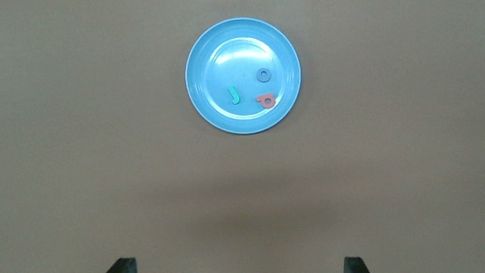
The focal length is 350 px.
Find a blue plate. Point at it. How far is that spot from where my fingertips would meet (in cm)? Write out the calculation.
Where the fingertips would meet: at (241, 264), depth ≈ 16.4 cm
Blue plate: at (244, 70), depth ≈ 61.8 cm
Forward = object depth - fingertip depth = 61.8 - 16.4 = 45.4 cm
Right of the fingertips ≈ -2.4 cm
Down from the fingertips ≈ -17.2 cm
Straight-line distance = √(forward² + right² + down²) = √(45.4² + (-2.4)² + (-17.2)²) = 48.6 cm
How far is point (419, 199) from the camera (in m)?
0.662
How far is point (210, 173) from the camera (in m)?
0.647
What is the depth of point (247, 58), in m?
0.616
